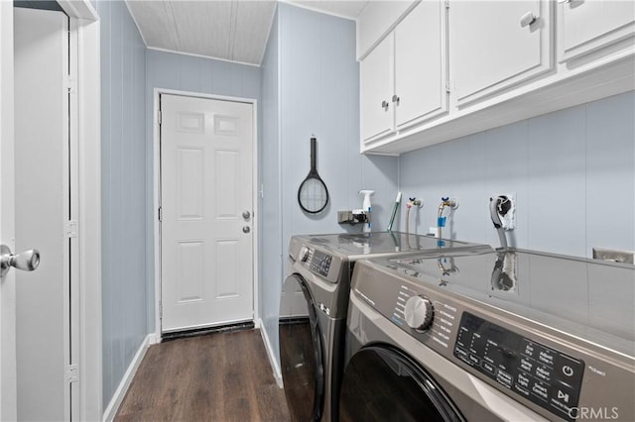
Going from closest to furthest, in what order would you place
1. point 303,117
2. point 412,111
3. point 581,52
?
1. point 581,52
2. point 412,111
3. point 303,117

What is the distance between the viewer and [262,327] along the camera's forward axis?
248 cm

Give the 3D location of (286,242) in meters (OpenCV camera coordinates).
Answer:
(-0.19, 0.19, 1.68)

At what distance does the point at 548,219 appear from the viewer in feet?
3.50

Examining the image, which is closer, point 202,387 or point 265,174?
point 202,387

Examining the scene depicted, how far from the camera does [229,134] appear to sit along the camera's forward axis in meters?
2.57

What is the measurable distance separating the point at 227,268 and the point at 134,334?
2.75ft

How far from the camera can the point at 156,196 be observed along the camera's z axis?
2348 mm

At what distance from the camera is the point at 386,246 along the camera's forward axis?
1.17m

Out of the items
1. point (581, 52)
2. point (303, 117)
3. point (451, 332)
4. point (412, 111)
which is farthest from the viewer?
point (303, 117)

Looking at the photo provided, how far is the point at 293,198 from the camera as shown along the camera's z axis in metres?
1.71

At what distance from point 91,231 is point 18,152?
423mm

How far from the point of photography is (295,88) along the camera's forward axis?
5.61 ft

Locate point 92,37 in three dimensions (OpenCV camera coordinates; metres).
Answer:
(-1.05, -0.82, 1.32)

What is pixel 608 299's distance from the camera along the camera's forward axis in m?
0.52

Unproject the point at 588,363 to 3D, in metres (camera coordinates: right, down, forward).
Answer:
(0.32, 0.18, 0.33)

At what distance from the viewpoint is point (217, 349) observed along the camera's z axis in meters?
2.21

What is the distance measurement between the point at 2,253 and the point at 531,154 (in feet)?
5.80

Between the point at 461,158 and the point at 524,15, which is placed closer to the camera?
the point at 524,15

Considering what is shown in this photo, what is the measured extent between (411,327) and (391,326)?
8cm

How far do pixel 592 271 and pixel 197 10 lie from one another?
7.87 ft

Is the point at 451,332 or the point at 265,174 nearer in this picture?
the point at 451,332

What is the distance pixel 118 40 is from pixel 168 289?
1.86m
